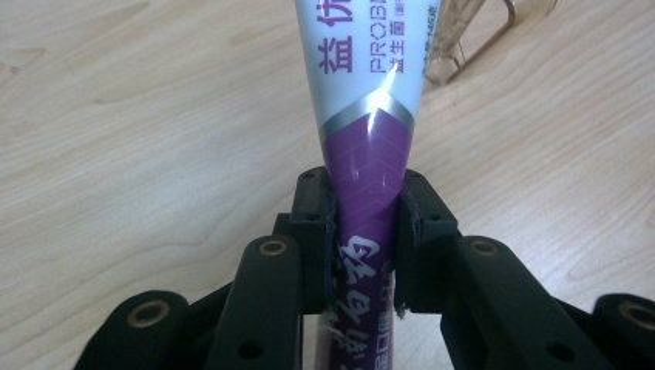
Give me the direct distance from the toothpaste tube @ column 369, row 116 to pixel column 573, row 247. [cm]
I'd say 17.5 cm.
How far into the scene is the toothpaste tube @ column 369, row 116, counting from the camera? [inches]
Around 3.2 in.
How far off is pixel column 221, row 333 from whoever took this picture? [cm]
Roughly 5.1 cm.
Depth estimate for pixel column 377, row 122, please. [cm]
Close to 8.0 cm.
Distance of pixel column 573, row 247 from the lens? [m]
The camera is 0.187 m from pixel column 573, row 247.
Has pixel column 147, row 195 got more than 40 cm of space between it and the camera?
no
